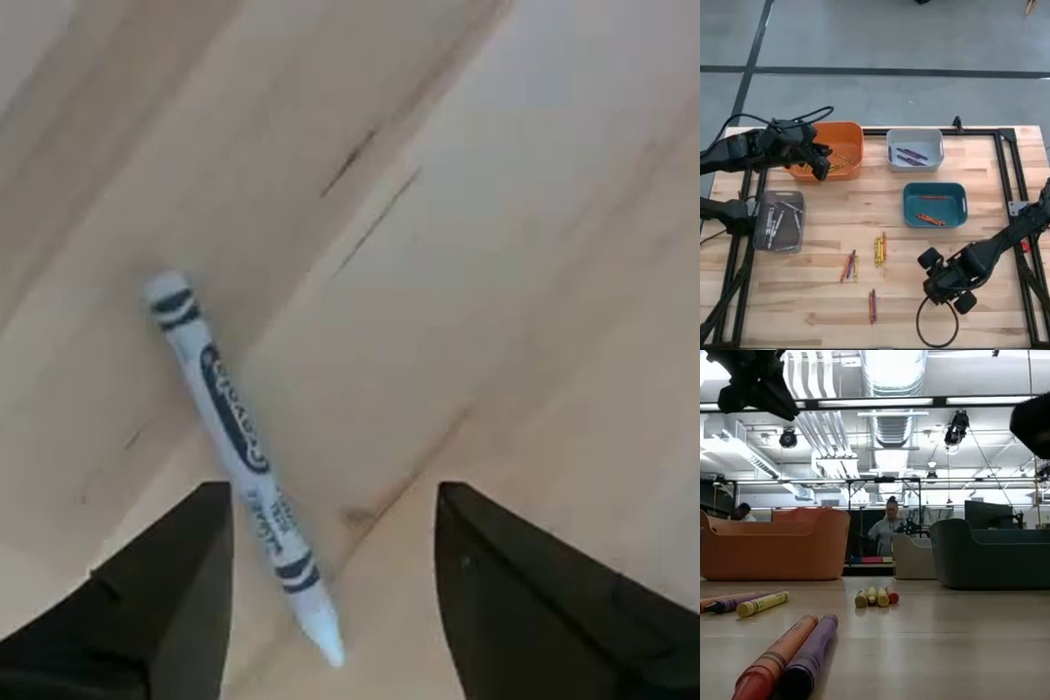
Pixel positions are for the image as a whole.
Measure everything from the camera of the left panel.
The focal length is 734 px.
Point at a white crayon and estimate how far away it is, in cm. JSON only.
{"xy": [244, 462], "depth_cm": 15.5}
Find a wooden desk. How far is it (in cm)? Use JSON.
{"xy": [644, 271], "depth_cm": 15.9}
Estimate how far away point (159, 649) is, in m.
0.061
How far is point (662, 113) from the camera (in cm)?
15.6
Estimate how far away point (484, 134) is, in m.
0.154
